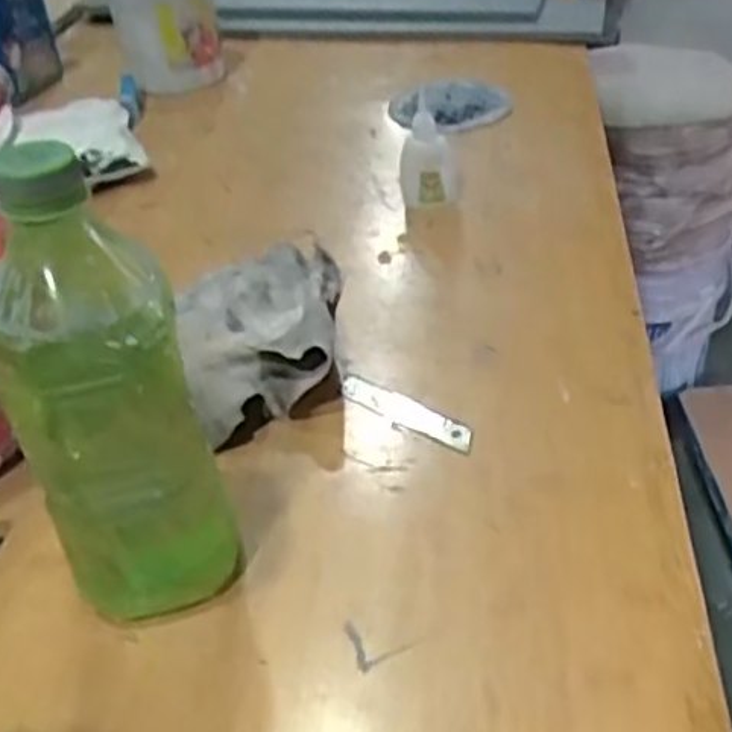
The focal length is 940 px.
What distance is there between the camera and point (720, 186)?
51.06 inches

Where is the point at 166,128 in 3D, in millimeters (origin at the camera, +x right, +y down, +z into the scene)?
(-182, -219, 893)

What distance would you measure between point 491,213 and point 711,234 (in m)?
0.768

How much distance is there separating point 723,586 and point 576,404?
916mm

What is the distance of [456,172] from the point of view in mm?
755

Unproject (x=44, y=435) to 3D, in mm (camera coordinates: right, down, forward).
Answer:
(-123, 27, 379)

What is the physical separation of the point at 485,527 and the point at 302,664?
113mm

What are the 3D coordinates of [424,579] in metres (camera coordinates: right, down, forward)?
(0.028, 0.103, 0.451)

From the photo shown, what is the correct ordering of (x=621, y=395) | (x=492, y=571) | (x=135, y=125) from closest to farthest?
(x=492, y=571)
(x=621, y=395)
(x=135, y=125)

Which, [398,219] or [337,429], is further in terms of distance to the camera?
[398,219]

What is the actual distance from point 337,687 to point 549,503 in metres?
0.143

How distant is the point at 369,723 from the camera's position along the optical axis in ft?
1.283

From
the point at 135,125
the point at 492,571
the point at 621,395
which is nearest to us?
the point at 492,571

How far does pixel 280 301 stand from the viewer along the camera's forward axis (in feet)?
2.105

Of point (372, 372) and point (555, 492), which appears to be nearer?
point (555, 492)

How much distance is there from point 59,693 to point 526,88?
2.226ft

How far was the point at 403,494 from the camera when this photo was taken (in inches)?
19.66

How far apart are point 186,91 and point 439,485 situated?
2.086ft

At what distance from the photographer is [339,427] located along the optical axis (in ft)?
1.791

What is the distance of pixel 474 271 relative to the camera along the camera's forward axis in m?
0.664

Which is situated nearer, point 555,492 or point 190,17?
point 555,492

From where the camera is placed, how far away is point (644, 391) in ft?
1.793

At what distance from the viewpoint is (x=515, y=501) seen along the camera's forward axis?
1.581ft
